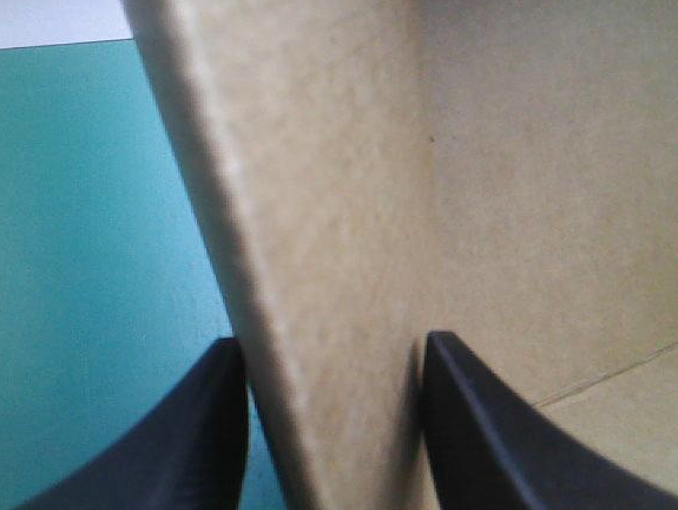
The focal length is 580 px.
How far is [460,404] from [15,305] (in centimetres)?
42.2

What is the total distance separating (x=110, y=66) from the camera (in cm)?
53.7

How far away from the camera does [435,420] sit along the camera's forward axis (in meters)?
0.109

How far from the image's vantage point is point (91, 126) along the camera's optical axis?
0.505 m

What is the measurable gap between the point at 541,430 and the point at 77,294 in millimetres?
420

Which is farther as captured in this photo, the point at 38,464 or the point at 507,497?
the point at 38,464

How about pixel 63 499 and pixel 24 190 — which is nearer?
pixel 63 499

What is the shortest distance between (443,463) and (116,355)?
36.4 cm

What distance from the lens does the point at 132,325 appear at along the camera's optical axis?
1.416ft

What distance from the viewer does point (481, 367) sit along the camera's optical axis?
0.101 meters

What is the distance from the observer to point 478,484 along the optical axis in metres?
0.085

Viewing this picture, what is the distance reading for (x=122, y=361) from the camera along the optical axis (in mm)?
419

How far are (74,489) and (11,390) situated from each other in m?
0.390

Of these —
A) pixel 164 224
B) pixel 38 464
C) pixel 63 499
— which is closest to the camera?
pixel 63 499

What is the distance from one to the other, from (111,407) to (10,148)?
24.3 centimetres

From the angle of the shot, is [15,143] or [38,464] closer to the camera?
[38,464]

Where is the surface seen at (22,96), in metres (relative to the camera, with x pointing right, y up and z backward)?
(-0.280, 0.141, -0.512)

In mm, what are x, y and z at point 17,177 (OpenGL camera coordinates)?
(-264, 64, -476)

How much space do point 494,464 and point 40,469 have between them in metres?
0.390

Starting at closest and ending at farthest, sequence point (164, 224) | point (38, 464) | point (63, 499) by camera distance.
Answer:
1. point (63, 499)
2. point (38, 464)
3. point (164, 224)

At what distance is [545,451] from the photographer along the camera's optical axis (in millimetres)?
77

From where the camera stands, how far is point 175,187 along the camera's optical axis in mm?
487

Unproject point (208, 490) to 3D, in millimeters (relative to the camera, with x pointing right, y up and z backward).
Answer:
(-19, -34, -88)
